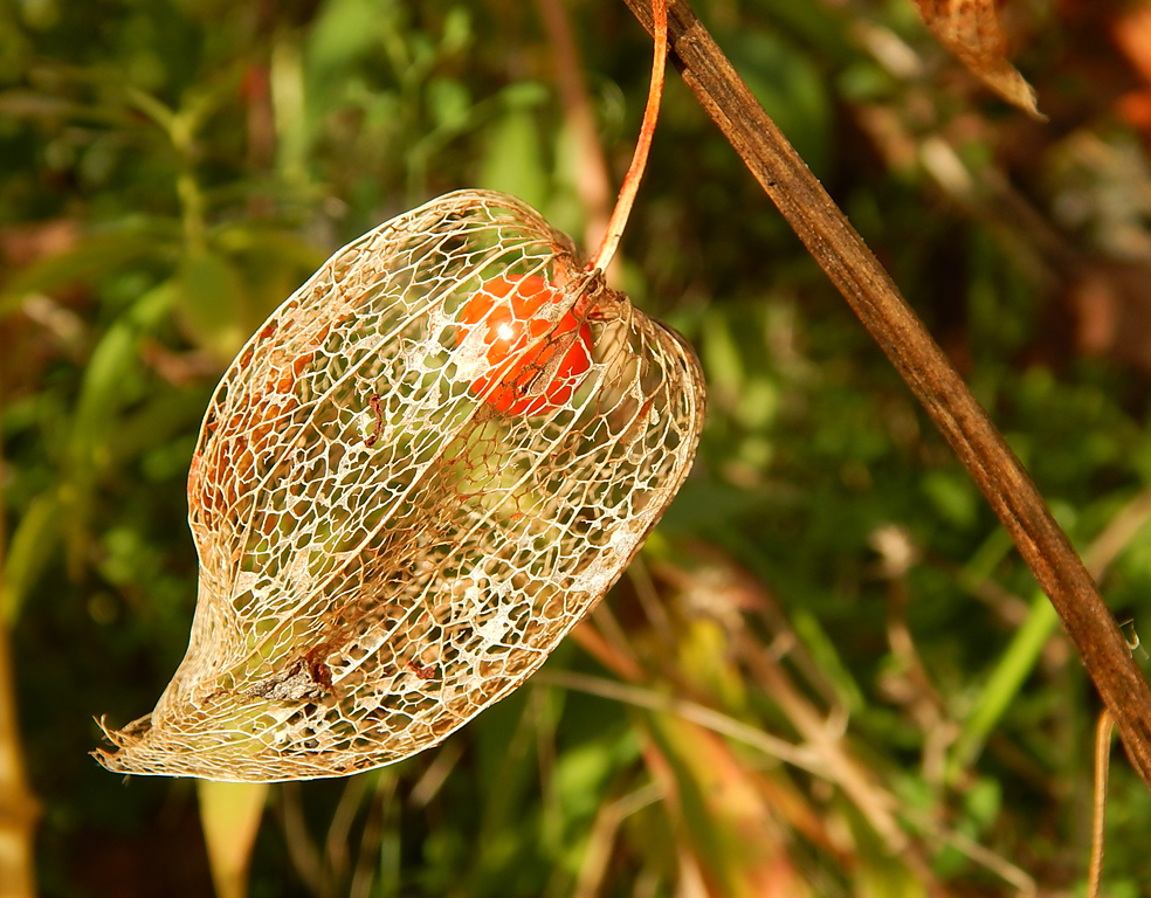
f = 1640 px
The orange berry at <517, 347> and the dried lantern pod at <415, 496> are 1.6cm apart.
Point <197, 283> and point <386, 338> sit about 6.7cm from each other.
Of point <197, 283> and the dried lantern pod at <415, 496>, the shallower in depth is the dried lantern pod at <415, 496>.
